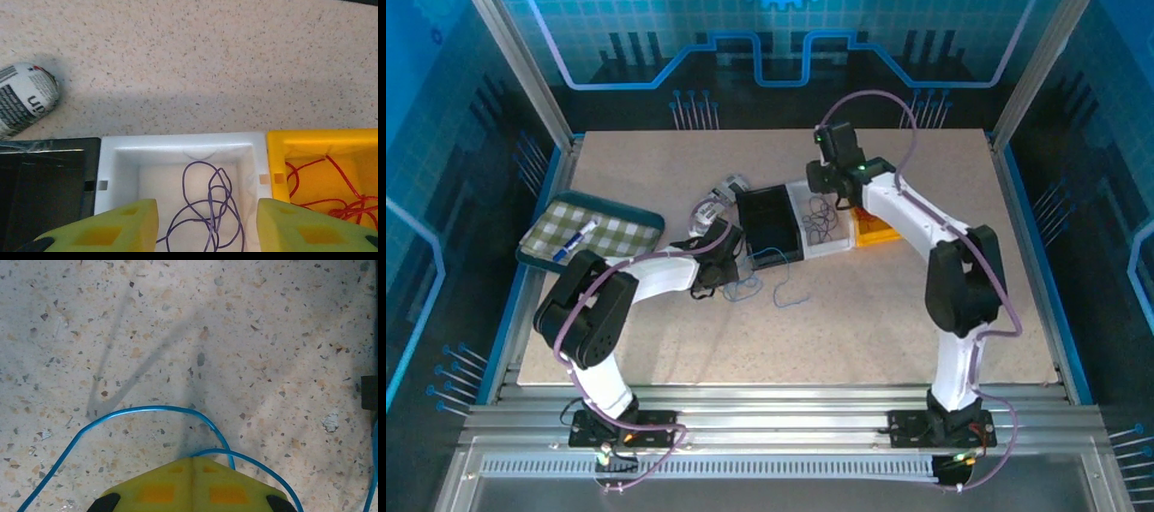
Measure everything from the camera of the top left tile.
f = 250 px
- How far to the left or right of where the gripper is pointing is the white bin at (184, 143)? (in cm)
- 1.6 centimeters left
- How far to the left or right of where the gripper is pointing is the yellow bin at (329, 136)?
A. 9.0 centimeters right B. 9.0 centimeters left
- A
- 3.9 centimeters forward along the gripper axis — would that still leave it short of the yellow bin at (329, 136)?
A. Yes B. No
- A
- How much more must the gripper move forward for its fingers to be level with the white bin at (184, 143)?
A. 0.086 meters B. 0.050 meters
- A
